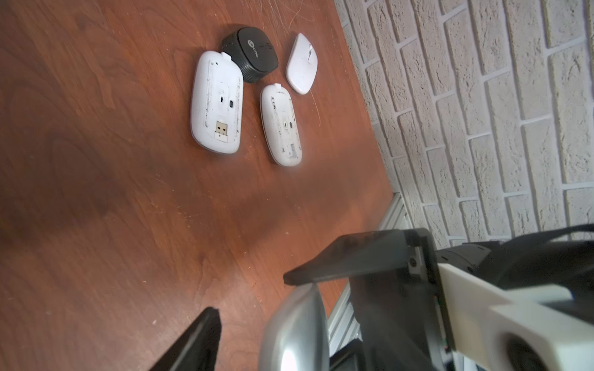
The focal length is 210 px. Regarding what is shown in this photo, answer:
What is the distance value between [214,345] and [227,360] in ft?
0.609

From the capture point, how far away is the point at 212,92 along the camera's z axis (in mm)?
234

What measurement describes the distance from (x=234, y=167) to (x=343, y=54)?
17.78 inches

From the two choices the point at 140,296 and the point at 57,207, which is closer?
the point at 57,207

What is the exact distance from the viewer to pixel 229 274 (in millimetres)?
240

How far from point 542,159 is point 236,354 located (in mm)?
704

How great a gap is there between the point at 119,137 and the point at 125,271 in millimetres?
110

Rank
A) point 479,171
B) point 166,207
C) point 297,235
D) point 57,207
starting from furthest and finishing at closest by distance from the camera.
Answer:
point 479,171
point 297,235
point 166,207
point 57,207

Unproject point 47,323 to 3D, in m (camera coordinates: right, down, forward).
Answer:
(-0.173, 0.089, 0.141)

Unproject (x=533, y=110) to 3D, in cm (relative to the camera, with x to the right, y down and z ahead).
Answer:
(50.1, -14.9, 46.5)

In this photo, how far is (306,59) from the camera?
0.386 m

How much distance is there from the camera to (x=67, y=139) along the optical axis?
0.164m

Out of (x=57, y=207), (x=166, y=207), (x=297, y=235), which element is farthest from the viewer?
(x=297, y=235)

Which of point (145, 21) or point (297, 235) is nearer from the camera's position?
point (145, 21)

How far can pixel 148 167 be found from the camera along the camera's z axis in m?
0.200

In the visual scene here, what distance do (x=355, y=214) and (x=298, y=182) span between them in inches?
7.42

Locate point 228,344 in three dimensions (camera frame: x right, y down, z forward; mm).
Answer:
(-75, 162, 226)

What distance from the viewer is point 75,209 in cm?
16.0

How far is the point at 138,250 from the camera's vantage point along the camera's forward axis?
0.604ft

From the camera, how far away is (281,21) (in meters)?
0.385

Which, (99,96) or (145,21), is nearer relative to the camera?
(99,96)

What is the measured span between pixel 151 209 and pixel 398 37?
0.636 meters

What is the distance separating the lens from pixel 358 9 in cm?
56.5
